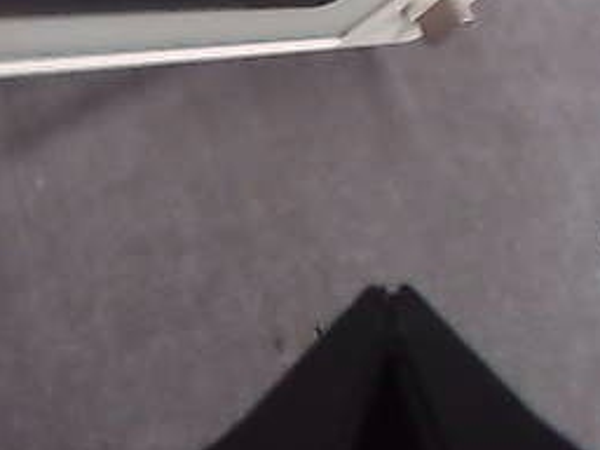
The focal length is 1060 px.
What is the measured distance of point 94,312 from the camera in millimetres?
445

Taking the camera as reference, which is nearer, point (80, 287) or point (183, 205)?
point (80, 287)

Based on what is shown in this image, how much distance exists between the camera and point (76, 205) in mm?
457

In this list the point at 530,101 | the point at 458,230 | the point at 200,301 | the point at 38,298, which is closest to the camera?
the point at 38,298

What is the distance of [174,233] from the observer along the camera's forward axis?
479 mm

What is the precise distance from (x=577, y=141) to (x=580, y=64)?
66 mm

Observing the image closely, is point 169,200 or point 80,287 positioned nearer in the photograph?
point 80,287

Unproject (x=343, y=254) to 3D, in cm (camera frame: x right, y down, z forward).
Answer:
(2.2, 1.4, 53.1)

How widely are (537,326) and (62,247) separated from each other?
27.8 centimetres

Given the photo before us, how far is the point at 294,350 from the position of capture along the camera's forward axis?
0.494 m

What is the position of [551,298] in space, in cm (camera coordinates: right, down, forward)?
(14.5, 4.3, 61.3)

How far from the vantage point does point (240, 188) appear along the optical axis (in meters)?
0.508

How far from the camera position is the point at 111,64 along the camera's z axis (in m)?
0.459

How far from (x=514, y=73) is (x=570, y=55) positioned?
7.0 cm

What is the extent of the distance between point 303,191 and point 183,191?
0.221 ft

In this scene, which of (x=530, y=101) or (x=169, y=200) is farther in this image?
(x=530, y=101)

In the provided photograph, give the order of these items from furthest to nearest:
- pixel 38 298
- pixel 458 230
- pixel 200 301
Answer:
pixel 458 230 → pixel 200 301 → pixel 38 298

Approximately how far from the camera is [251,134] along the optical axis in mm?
524

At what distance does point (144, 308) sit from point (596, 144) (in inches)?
14.22

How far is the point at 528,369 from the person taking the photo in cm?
58.1

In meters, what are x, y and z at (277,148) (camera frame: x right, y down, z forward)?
(-0.011, -0.038, 0.530)

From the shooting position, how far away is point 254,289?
492mm

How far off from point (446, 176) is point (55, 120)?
0.229m
